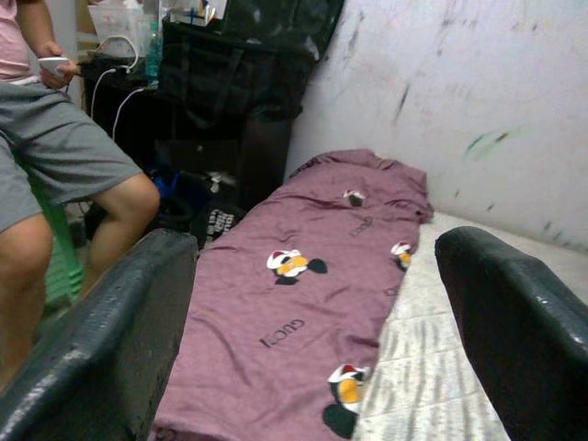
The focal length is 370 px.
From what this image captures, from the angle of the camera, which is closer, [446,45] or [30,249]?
[30,249]

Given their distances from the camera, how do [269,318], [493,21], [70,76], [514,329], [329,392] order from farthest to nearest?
[493,21]
[70,76]
[269,318]
[329,392]
[514,329]

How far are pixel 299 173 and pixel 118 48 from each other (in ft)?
2.69

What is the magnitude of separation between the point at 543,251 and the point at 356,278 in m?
0.71

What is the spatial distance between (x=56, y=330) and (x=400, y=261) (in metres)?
0.91

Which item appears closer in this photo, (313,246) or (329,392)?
(329,392)

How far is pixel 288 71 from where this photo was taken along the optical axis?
1.09 metres

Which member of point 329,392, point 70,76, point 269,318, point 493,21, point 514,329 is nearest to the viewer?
point 514,329

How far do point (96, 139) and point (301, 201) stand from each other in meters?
0.56

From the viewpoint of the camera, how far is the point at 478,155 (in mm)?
1230

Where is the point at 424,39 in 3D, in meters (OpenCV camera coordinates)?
(0.415, -0.563, 1.188)

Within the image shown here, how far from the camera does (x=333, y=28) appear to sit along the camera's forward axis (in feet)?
4.15

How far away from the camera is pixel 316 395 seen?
51.6 centimetres

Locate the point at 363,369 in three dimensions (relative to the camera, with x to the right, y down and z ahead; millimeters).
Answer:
(107, 236, 576)

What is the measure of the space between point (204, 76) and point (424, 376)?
3.115 ft

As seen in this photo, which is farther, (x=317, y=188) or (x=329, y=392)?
(x=317, y=188)

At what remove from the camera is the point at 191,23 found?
1.40 m

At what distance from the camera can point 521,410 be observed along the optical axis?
69 millimetres

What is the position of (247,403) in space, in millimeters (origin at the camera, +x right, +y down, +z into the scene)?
(-61, 247, 493)

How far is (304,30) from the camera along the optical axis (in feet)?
4.25

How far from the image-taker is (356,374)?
0.55 meters

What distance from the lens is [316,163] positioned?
1.36 meters

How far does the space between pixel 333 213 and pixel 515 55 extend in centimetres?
72.0
